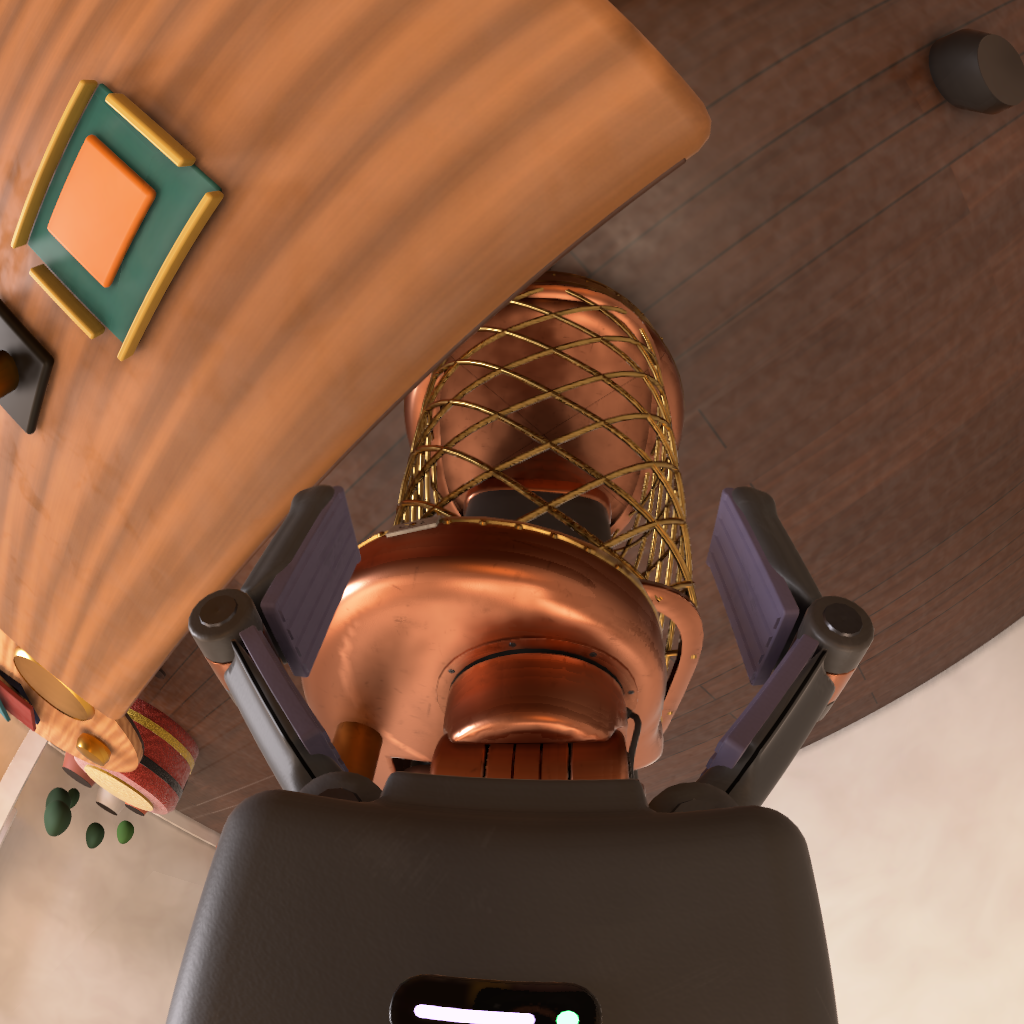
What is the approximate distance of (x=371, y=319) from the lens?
270 millimetres

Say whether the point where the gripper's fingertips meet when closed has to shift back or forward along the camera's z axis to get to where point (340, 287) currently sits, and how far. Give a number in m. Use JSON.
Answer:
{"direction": "forward", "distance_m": 0.123}

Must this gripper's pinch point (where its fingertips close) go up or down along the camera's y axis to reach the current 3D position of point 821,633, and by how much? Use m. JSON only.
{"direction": "down", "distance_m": 0.019}

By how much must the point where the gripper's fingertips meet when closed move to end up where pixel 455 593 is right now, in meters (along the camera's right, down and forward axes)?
(-0.047, 0.058, 0.255)

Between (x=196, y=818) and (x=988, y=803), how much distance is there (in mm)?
5069

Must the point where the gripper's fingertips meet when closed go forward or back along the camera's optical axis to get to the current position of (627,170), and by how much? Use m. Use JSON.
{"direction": "forward", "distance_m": 0.081}

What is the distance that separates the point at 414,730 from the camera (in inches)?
19.83

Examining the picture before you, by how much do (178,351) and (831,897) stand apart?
8.033ft

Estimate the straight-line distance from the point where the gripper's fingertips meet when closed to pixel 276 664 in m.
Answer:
0.074

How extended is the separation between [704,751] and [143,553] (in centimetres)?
219.9

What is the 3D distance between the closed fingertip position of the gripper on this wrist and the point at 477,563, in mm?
257

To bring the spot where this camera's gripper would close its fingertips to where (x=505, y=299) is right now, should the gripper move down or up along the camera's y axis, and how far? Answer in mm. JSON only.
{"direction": "up", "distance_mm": 117}

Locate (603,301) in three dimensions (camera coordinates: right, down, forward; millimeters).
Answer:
(152, -350, 826)

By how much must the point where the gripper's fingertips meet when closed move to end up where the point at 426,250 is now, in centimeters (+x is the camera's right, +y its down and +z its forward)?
(-4.9, -13.7, 11.1)

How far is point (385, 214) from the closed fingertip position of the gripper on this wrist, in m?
0.197

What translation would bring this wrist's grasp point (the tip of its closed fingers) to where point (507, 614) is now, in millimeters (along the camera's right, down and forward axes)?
(-9, 74, 259)

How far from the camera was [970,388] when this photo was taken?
101.6 cm

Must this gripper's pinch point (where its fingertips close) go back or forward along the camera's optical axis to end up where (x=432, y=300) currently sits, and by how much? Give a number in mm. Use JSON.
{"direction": "forward", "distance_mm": 126}

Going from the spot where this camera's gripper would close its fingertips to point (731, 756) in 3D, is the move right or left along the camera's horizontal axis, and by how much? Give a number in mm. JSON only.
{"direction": "right", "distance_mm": 28}

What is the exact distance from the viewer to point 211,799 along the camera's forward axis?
292.2 cm
